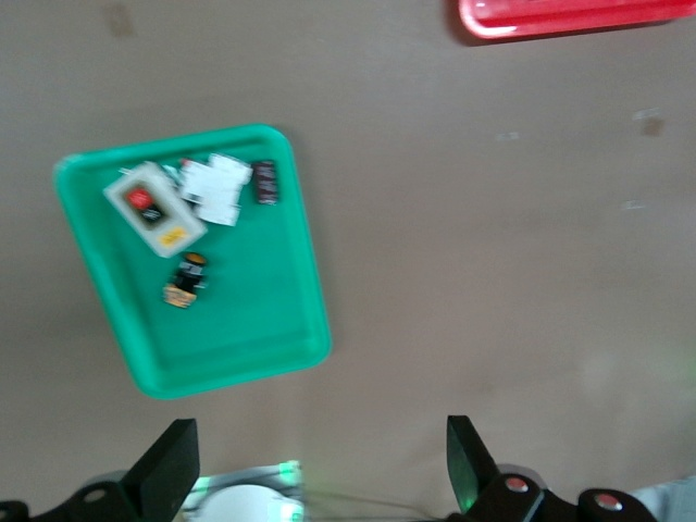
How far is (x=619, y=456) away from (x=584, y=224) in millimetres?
518

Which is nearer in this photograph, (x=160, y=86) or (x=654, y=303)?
(x=160, y=86)

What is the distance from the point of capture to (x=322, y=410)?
0.665m

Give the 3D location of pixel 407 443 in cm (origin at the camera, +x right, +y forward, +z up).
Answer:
(9.6, 72.1, -30.5)

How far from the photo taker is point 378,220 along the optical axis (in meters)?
0.575

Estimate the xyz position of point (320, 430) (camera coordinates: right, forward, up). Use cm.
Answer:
(-5.0, 67.8, -26.5)

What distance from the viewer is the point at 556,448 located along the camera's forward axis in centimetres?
79.5

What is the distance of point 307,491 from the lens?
2.353ft

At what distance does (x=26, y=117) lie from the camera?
46.0 centimetres

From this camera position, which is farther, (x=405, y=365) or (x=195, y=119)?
(x=405, y=365)

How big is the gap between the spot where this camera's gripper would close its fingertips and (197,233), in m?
0.380

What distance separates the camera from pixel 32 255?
0.509 meters

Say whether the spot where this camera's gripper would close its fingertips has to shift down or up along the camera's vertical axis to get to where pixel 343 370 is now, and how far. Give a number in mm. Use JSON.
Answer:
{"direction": "down", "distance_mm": 98}

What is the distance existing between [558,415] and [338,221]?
21.89 inches

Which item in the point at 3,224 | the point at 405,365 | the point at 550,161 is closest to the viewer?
the point at 3,224

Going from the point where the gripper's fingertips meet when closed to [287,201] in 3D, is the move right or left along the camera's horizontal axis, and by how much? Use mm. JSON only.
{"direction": "left", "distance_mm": 70}

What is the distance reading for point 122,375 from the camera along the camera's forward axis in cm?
58.3

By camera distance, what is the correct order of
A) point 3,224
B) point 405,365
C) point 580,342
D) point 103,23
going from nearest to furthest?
point 103,23, point 3,224, point 405,365, point 580,342

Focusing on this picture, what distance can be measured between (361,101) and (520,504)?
0.495 m

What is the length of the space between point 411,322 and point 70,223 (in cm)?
47.2

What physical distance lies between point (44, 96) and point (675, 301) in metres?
0.970

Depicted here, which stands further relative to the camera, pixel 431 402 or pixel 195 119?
pixel 431 402

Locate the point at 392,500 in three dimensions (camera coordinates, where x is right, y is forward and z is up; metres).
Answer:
(0.074, 0.763, -0.428)

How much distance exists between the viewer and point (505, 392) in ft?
2.372

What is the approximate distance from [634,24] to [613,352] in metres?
0.516

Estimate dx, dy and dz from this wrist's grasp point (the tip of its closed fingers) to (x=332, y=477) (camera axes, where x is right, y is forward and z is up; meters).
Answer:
(-0.023, 0.553, -0.301)

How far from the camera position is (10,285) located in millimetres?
516
